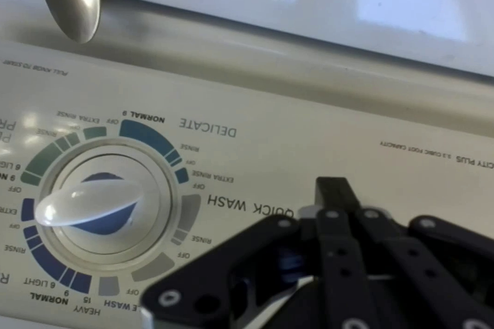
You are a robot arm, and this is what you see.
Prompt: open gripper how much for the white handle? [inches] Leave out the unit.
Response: 0.7

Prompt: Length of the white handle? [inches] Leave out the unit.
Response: 1.9

